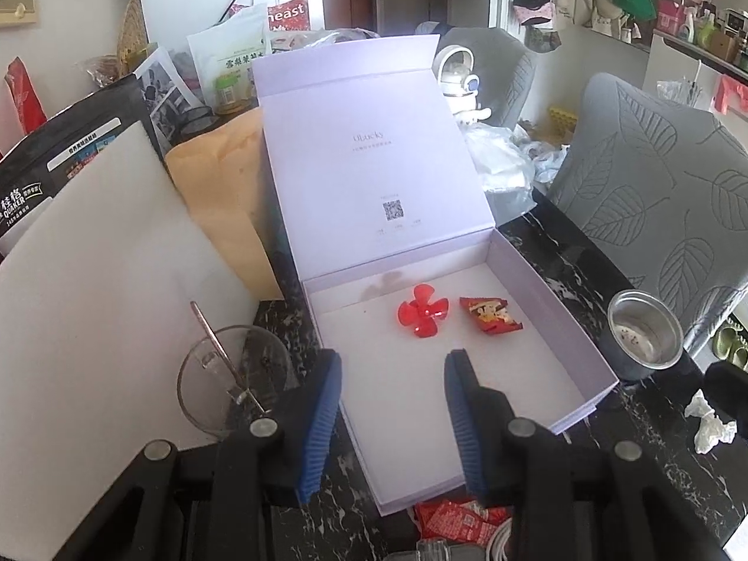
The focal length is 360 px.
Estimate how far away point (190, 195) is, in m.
0.298
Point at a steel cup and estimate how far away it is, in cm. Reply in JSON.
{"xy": [645, 335], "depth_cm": 33.9}
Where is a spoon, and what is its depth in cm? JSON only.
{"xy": [218, 347], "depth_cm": 24.3}
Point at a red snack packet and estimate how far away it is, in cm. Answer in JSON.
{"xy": [490, 315], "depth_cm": 35.0}
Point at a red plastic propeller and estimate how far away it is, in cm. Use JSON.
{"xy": [421, 319], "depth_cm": 35.8}
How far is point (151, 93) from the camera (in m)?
0.465
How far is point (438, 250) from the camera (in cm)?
39.2
